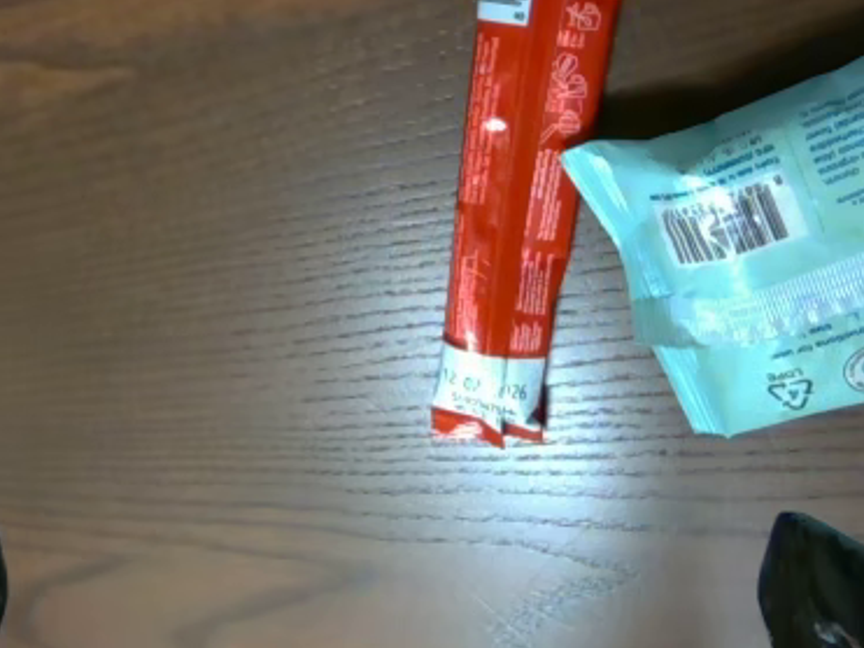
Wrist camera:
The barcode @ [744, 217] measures 14 mm across.
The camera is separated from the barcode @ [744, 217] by 156 mm.
